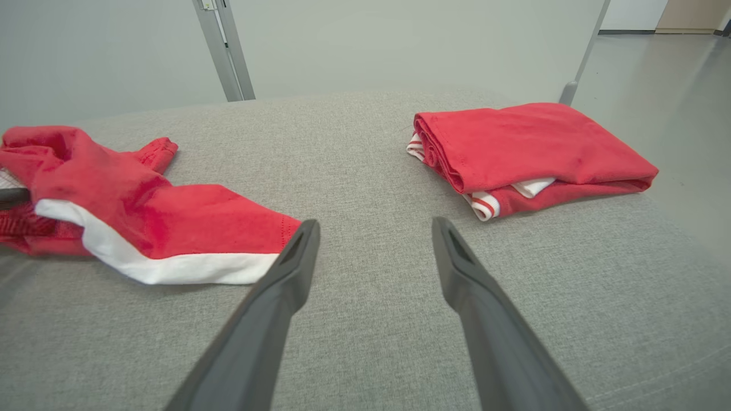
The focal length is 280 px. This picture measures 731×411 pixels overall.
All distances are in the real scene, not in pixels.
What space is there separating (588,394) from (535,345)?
0.487 feet

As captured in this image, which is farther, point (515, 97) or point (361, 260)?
point (515, 97)

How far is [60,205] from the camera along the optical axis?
0.159 metres

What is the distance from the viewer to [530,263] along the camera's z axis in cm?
20.4

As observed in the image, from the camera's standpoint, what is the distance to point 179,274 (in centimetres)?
18.1

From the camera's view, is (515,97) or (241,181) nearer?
(241,181)

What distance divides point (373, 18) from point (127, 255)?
28.81 inches

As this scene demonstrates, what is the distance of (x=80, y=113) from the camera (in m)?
0.706

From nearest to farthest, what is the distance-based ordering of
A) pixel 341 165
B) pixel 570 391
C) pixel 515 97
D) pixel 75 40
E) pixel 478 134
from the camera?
pixel 570 391
pixel 478 134
pixel 341 165
pixel 75 40
pixel 515 97

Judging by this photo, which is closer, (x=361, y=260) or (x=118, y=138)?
(x=361, y=260)

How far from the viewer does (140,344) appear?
167mm

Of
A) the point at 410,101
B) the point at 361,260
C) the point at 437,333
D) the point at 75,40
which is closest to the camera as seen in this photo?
the point at 437,333

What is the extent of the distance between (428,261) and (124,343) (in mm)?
202

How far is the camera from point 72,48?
2.020ft

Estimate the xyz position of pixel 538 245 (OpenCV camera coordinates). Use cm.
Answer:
(13.3, 3.2, 21.4)

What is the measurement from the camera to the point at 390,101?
416 mm

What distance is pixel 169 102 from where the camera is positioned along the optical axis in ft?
2.394

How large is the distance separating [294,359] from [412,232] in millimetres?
120

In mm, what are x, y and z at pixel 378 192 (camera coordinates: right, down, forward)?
(12, -11, 256)

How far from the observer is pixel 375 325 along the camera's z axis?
0.176 metres

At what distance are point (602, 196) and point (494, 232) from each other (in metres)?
0.126

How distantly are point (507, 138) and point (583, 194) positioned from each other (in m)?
0.081

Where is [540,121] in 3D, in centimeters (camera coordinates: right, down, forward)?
(17.4, -8.2, 27.7)
